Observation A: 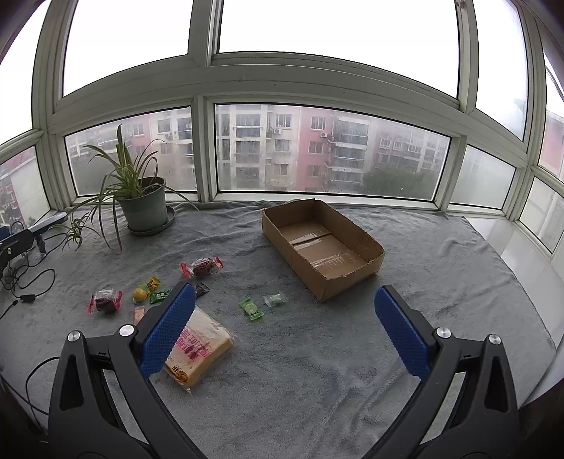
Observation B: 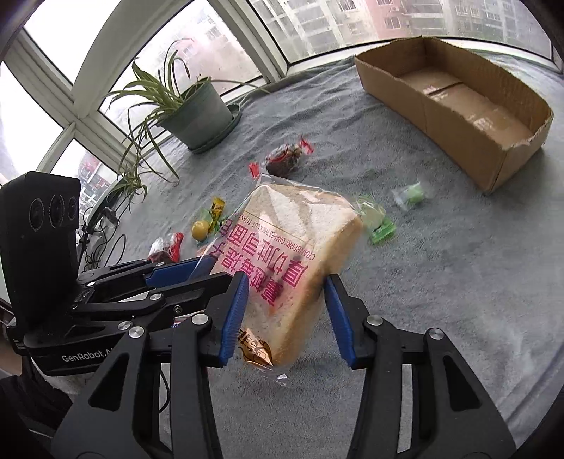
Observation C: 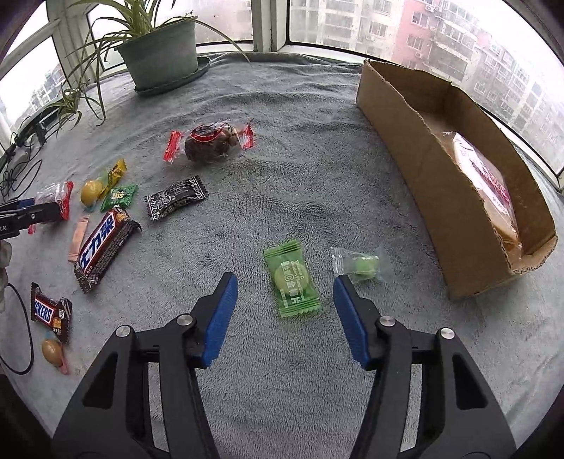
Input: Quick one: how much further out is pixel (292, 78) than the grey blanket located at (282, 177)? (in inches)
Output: 3.9 inches.
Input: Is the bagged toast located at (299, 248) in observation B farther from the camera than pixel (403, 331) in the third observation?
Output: Yes.
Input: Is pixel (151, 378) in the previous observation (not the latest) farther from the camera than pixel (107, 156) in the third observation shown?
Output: No.
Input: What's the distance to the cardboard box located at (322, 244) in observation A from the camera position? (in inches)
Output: 20.0 inches.
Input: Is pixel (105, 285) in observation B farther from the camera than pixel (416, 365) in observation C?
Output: Yes.
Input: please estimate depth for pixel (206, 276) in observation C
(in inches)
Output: 5.2 inches.
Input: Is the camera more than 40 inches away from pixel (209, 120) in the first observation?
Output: No.
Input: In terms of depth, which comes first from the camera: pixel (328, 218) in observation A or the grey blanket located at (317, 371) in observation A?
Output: The grey blanket located at (317, 371) in observation A.
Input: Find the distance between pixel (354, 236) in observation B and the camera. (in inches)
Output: 4.6 inches.
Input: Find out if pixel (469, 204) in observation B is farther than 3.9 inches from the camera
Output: Yes.
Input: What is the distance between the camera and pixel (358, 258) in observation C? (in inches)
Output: 5.4 inches.
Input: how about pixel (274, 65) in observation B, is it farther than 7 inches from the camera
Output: Yes.
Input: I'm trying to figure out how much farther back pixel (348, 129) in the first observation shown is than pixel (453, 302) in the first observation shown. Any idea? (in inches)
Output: 9.8 inches.
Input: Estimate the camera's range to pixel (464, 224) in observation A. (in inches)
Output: 25.4 inches.
